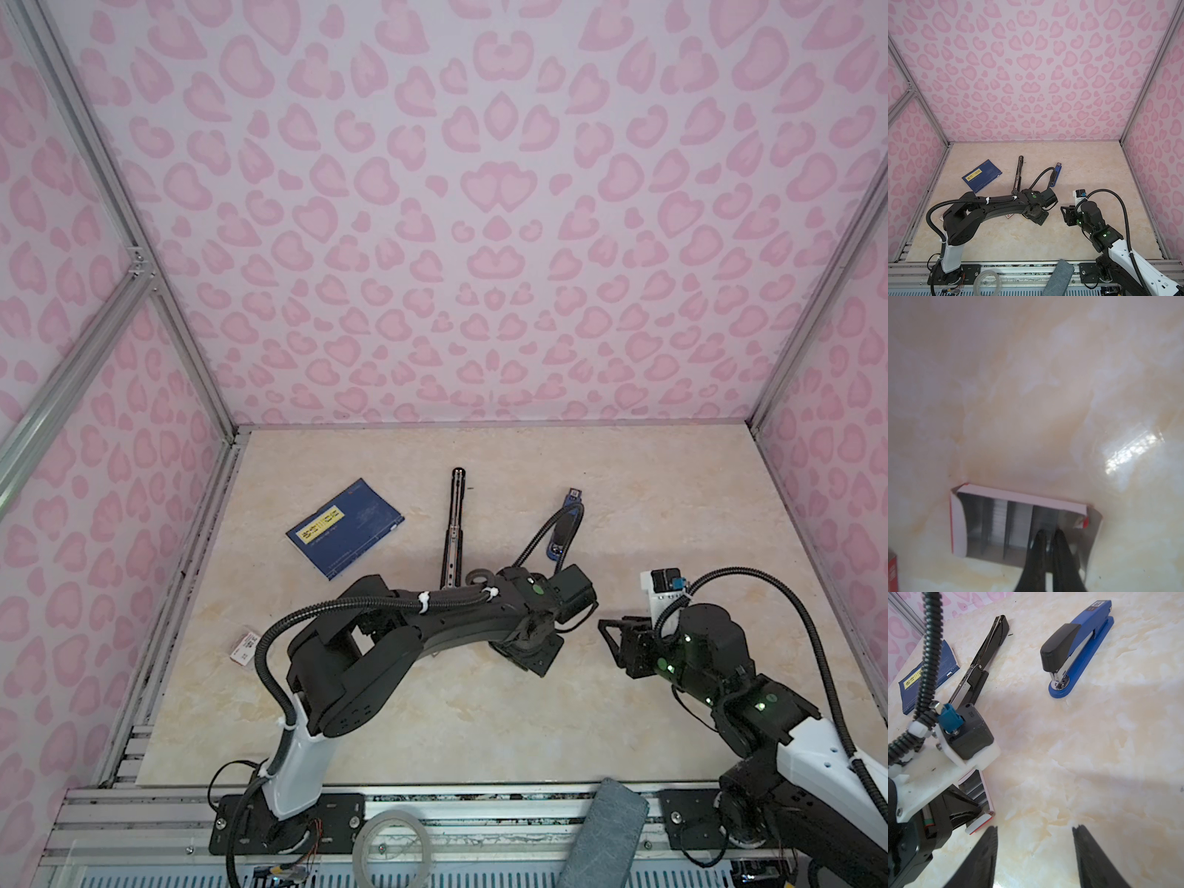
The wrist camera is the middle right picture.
I need to point straight at the small open tray at x=1023, y=500. How much left/right, how much up/down? left 0.01 m, up 0.02 m
From the wrist camera view, is the staples at x=1000, y=521 on the gripper's left side? Return a boolean. true
